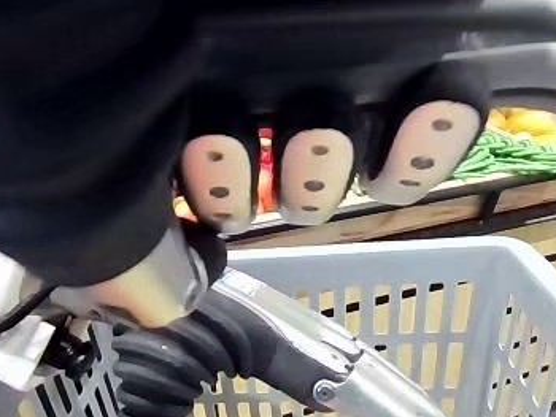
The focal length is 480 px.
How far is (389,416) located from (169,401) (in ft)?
0.339

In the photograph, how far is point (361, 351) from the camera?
23.2 cm

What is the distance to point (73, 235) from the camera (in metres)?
0.071

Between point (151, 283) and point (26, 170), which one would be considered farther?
point (151, 283)

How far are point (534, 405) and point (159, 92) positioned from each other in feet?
0.937

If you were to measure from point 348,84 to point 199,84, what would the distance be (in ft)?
0.082

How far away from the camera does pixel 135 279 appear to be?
0.090 metres

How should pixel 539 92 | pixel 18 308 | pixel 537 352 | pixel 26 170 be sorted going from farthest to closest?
pixel 537 352, pixel 18 308, pixel 539 92, pixel 26 170

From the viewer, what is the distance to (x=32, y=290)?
0.651 ft

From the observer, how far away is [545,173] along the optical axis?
81.6cm

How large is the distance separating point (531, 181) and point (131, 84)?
86.1cm

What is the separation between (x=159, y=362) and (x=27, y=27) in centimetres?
19.9

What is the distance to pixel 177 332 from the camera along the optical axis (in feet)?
0.734

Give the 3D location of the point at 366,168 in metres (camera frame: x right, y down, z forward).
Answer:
(0.017, -0.008, 0.100)

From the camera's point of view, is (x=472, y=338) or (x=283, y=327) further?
(x=472, y=338)

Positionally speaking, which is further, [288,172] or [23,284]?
[23,284]

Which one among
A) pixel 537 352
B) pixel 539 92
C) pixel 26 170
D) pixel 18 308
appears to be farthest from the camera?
pixel 537 352

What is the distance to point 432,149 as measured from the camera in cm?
9.0

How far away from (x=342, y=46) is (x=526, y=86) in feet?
0.099

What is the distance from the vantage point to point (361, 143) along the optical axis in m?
0.088

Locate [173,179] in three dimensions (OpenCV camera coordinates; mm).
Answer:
(-19, -5, 88)

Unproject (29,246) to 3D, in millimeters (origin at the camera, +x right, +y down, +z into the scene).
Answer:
(-39, 6, 71)

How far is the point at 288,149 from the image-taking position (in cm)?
8.7
